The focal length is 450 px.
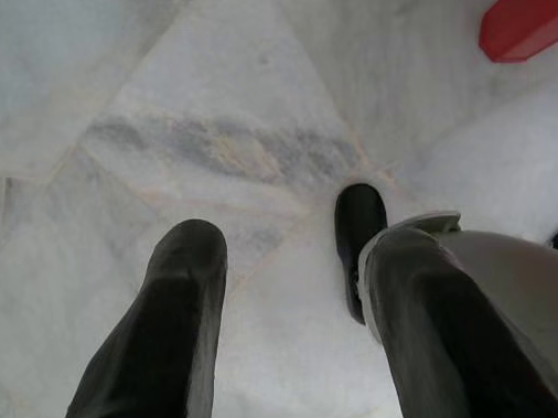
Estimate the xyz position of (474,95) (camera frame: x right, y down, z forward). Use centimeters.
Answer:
(26.6, -15.5, 62.2)

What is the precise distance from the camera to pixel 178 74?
2.119 ft

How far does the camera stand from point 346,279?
0.64m

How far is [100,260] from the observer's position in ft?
2.23

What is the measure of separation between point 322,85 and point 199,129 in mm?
187

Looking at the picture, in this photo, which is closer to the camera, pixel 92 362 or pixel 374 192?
pixel 92 362

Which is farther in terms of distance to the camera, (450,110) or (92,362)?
(450,110)

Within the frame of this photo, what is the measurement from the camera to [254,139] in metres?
0.65

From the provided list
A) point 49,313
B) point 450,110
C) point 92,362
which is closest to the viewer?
point 92,362

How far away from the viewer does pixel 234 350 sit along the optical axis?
669 mm

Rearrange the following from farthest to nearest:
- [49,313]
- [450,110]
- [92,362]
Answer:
[49,313]
[450,110]
[92,362]

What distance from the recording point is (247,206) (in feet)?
2.14

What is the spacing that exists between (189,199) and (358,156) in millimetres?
254

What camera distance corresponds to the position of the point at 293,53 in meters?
0.63

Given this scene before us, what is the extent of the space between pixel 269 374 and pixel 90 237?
34.6 cm

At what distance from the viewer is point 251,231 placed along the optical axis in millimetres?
654

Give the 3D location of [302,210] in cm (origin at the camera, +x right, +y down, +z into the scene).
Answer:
(3.3, 0.2, 64.7)

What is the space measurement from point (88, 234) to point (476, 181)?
0.58 m

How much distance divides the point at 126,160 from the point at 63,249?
0.17 m

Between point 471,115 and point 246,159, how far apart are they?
317 mm

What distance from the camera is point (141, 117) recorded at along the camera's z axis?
2.148 ft

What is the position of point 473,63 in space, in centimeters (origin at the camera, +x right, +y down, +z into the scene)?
(26.3, -19.7, 61.9)

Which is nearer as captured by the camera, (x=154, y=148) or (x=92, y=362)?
(x=92, y=362)
